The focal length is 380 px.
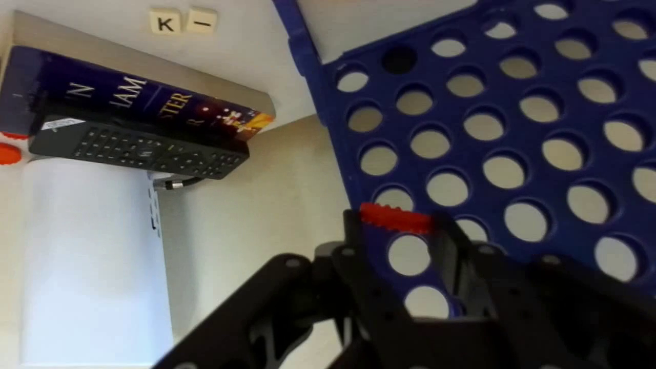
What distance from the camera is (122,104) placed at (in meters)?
0.284

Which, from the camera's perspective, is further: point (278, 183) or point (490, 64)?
point (278, 183)

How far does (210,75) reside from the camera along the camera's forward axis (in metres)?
0.318

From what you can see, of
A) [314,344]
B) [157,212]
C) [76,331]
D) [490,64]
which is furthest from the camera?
[157,212]

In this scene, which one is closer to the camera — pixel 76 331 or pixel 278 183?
pixel 76 331

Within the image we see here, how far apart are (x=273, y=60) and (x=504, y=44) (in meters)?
0.180

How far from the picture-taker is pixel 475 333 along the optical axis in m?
0.091

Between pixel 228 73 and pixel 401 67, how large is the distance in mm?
150

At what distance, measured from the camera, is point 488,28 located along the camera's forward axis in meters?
0.261

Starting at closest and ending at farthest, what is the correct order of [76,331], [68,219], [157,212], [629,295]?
[629,295], [76,331], [68,219], [157,212]

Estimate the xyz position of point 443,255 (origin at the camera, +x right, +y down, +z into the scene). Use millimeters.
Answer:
(45, 27, 148)

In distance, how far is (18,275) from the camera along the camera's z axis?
1.570 ft

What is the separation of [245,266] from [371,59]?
281 millimetres

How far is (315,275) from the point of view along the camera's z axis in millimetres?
121

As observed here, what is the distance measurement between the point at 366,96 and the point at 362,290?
0.580 ft

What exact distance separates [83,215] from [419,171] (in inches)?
11.89

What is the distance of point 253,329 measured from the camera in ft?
0.302

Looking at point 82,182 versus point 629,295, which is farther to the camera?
point 82,182

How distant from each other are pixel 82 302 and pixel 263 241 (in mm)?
183

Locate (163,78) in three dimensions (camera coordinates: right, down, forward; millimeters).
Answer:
(-125, -81, 281)

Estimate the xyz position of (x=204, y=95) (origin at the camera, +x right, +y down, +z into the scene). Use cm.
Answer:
(-10.2, -7.4, 30.3)

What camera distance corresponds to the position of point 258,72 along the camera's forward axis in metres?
0.331

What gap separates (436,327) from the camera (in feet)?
0.305
